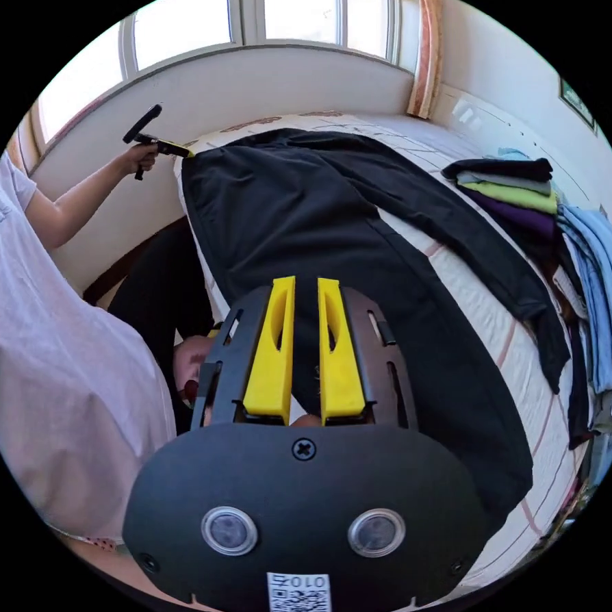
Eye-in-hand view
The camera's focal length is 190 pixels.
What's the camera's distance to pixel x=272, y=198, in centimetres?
roughly 32.0 cm
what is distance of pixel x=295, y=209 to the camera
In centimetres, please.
roughly 29.5 cm
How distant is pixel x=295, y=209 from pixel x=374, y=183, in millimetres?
roughly 173 mm
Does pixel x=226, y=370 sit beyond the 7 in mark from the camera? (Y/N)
N
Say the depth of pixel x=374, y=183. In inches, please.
roughly 12.5 in
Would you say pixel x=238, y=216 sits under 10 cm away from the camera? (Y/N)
N
